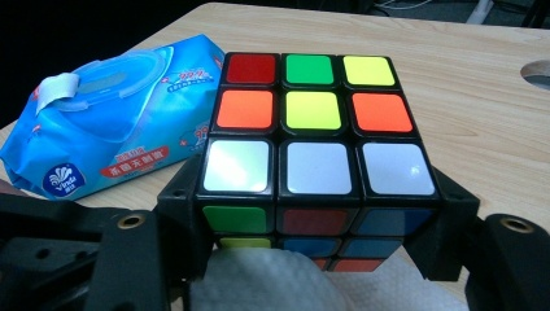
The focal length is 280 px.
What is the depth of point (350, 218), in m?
0.072
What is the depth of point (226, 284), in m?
0.080
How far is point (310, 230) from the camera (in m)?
0.078
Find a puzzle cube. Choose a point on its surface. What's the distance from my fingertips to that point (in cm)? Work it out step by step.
Where the fingertips would meet: at (296, 171), depth: about 11.2 cm
Puzzle cube: at (317, 169), depth: about 7.2 cm
Forward = object depth - fingertip depth = 7.2 - 11.2 = -4.0 cm
Right of the fingertips: about 0.2 cm
Down from the fingertips: about -0.3 cm
Distance = sqrt(forward^2 + right^2 + down^2) = sqrt((-4.0)^2 + 0.2^2 + (-0.3)^2) = 4.0 cm
